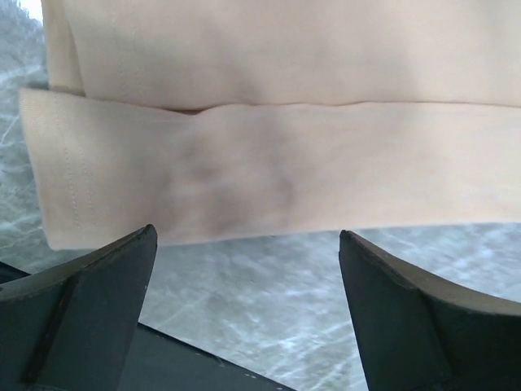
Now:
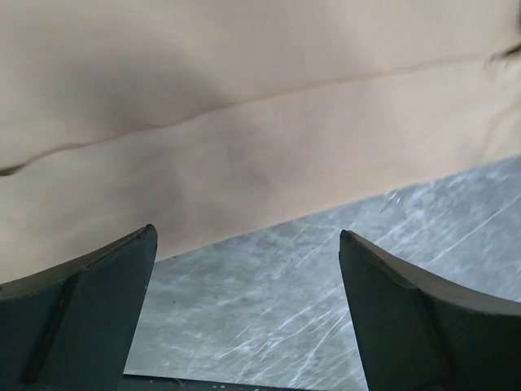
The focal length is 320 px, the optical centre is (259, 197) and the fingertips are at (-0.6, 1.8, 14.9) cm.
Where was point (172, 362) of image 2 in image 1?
[223, 340]
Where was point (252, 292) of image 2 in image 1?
[319, 289]
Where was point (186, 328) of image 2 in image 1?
[249, 310]
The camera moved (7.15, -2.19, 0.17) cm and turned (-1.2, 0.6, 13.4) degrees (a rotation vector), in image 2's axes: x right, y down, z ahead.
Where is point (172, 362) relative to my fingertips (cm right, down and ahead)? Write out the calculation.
In image 1: (223, 340)
Lens distortion: small
Corrected for the turn = (223, 340) rotated by (1.2, -0.6, -13.4) degrees = (253, 337)
Parallax in x = 253 - 172 = 81 px
Pixels from centre = 253 - 259 = -6 px
Depth = (focal length × move right - pixels from centre × move ahead) / parallax = (320 × 7.15 - (-6) × 0.17) / 81 = (2288 - (-1.02)) / 81 = 2289.02 / 81 = 28.3 cm
Right of the camera ≈ -7.7 cm
Down from the camera ≈ 14.8 cm
Offset = (right, down, depth) - fingertips = (-7.7, 14.8, 28.3) - (-0.6, 1.8, 14.9) = (-7.1, 13.0, 13.4) cm
Between the fingers? no
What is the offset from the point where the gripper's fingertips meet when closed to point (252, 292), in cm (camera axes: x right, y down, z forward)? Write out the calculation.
In image 1: (319, 289)
Lens distortion: small
Corrected for the turn = (319, 289) rotated by (1.2, -0.6, -13.4) degrees = (334, 266)
Parallax in x = 334 - 252 = 82 px
Pixels from centre = 334 - 259 = 75 px
Depth = (focal length × move right - pixels from centre × move ahead) / parallax = (320 × 7.15 - 75 × 0.17) / 82 = (2288 - 12.75) / 82 = 2275.25 / 82 = 27.7 cm
Right of the camera = (x - centre x) × depth / focal length = (252 - 259) × 27.7 / 320 = -0.6 cm
Down from the camera = (y - centre y) × depth / focal length = (292 - 197) × 27.7 / 320 = 8.2 cm
Offset = (right, down, depth) - fingertips = (-0.6, 8.2, 27.7) - (-0.6, 1.8, 14.9) = (0.0, 6.4, 12.8) cm
Between the fingers? no
